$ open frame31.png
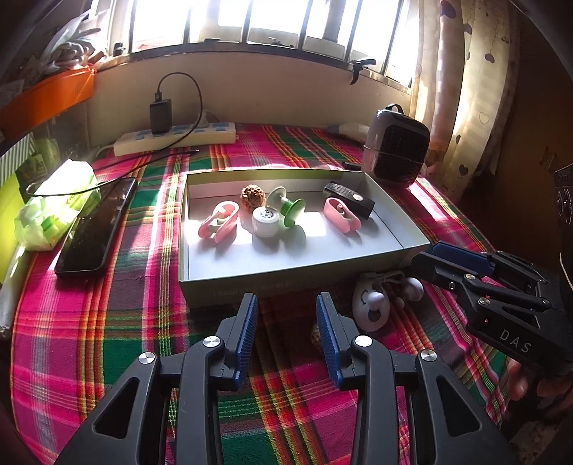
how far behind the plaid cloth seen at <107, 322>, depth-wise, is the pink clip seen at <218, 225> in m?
About 0.075 m.
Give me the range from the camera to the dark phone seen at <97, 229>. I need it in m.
About 0.177 m.
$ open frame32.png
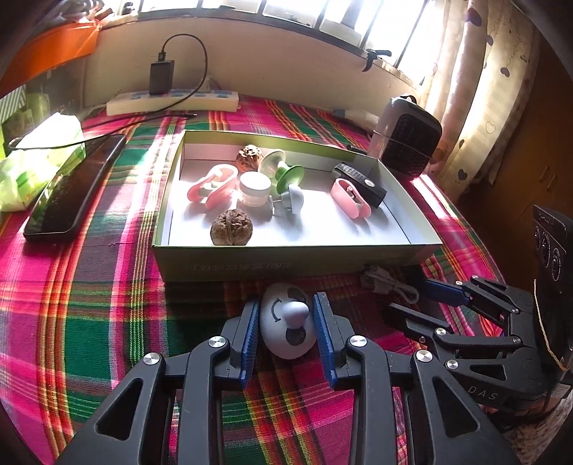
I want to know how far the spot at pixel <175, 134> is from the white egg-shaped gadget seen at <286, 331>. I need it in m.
About 0.271 m.
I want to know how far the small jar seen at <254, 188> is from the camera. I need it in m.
About 0.173 m.
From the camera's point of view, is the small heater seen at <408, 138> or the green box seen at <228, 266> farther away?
The small heater.
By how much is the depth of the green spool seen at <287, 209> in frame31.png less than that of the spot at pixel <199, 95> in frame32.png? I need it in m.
0.081 m.
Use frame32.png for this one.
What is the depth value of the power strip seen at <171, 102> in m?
About 0.284 m.
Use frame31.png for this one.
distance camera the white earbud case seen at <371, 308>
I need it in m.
About 0.158 m.
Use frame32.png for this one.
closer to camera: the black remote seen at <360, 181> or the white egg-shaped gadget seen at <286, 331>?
The white egg-shaped gadget.
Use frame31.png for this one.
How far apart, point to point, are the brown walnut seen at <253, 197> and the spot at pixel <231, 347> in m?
About 0.172 m.
